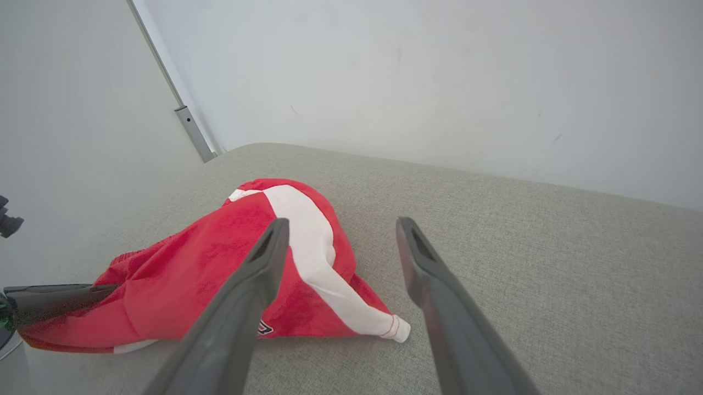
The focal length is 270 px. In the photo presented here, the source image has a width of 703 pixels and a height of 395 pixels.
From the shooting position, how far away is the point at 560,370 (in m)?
0.16

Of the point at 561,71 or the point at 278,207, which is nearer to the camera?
the point at 278,207

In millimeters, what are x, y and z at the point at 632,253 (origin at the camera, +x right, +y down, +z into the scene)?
(243, 49, 219)

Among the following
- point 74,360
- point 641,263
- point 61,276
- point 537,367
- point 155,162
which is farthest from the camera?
point 155,162

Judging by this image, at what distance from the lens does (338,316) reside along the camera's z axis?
174 mm

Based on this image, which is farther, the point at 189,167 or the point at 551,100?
the point at 189,167

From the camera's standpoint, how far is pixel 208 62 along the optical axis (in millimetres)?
765

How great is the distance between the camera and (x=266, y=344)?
0.680ft

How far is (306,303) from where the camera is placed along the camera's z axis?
0.17m

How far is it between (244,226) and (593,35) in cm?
46.1

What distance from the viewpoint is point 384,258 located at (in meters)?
0.25

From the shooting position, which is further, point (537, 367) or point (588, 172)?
point (588, 172)

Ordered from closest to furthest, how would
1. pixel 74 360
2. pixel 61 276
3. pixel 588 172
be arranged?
1. pixel 74 360
2. pixel 61 276
3. pixel 588 172

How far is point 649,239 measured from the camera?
228mm

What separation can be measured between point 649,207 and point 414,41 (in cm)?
37.7

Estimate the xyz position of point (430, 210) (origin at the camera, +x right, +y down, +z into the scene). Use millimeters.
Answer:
(90, 16, 298)

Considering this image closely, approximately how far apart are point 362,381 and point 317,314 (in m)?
0.05

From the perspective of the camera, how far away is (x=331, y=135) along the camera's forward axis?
66.4cm

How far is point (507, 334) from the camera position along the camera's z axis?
0.18 meters

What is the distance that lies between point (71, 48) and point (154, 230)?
72.4cm

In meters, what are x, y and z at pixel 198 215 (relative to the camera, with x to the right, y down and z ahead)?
(-0.208, 0.027, 0.368)

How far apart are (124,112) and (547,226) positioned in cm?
108.5

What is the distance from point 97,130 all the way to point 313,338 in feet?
3.14
